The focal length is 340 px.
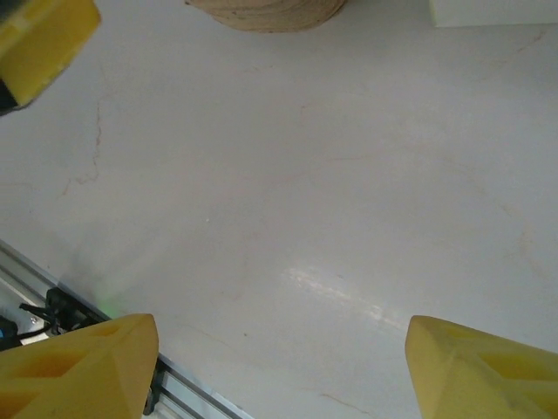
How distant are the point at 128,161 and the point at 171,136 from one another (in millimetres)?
64

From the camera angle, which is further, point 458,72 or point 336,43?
point 336,43

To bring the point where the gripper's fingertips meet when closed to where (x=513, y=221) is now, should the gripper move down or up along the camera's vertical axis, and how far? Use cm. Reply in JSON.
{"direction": "up", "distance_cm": 2.7}

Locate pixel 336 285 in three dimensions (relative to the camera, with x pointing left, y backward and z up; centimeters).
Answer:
(-4.5, -26.5, -5.9)

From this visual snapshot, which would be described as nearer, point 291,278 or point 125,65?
point 291,278

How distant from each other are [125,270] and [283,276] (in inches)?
7.72

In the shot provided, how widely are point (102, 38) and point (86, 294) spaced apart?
11.43 inches

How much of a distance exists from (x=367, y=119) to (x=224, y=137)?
12.2cm

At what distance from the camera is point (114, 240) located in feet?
1.238

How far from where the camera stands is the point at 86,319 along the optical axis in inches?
15.81

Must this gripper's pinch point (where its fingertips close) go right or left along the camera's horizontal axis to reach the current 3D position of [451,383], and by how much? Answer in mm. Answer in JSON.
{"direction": "right", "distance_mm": 35}

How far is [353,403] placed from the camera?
0.271m

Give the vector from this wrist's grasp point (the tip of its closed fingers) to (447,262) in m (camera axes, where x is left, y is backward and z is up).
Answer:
(-0.112, -0.133, -0.001)

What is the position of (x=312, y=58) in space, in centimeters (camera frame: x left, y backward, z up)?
(-2.6, -25.1, 11.1)

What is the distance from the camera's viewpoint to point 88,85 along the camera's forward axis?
36.5 centimetres

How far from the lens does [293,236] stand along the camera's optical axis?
276 millimetres

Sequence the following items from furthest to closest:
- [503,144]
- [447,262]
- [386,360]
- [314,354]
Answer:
[314,354], [386,360], [447,262], [503,144]

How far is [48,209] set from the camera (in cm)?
42.8

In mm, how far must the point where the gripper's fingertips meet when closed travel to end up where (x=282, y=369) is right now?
229

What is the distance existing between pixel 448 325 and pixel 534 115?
0.573 feet

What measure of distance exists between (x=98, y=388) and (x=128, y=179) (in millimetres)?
320

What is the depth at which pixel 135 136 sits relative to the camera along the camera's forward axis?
34.2 cm

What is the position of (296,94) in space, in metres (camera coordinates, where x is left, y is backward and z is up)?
(-0.014, -0.260, 0.087)

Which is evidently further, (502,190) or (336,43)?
(336,43)

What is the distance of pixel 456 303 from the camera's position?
0.745 feet

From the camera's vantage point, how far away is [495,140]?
0.206 metres

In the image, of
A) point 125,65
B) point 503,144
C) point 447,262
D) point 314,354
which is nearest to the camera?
point 503,144
